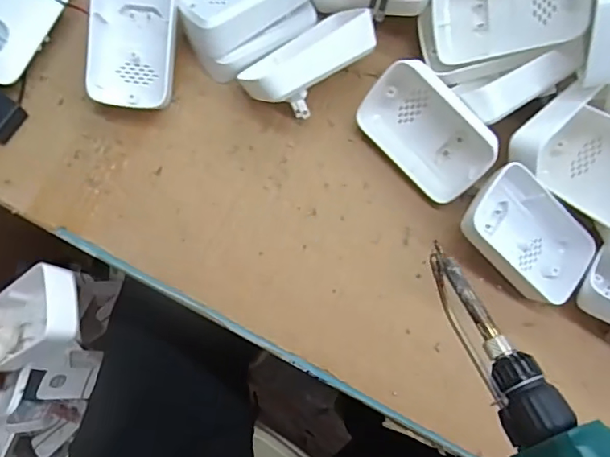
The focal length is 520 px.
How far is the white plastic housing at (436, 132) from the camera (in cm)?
37.2
